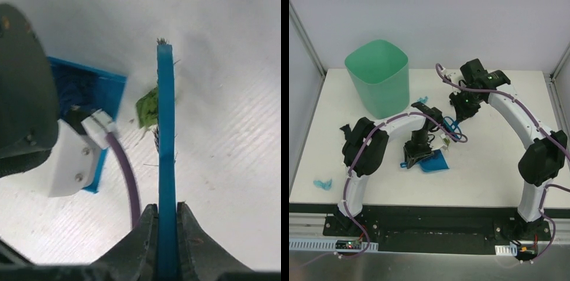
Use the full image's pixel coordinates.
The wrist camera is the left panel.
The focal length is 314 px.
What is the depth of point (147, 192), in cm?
33.7
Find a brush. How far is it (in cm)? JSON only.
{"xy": [165, 126], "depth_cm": 11.9}
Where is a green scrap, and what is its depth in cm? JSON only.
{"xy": [148, 107], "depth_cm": 28.8}
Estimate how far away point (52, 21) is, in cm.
28.3
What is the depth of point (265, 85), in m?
0.279
